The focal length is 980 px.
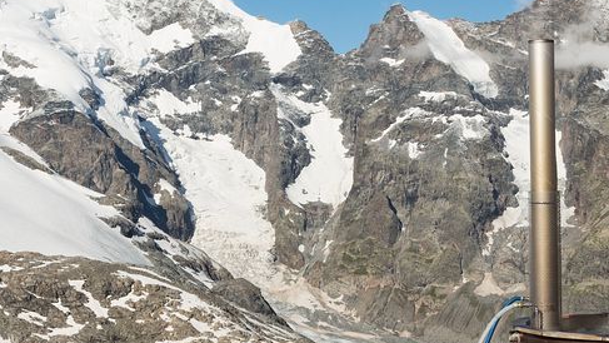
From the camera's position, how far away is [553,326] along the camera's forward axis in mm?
14647

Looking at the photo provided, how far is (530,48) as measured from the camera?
15.6 meters

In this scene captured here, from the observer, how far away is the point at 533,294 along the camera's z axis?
1470cm

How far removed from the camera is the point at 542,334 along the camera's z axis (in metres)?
13.2

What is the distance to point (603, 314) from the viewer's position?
52.2 ft
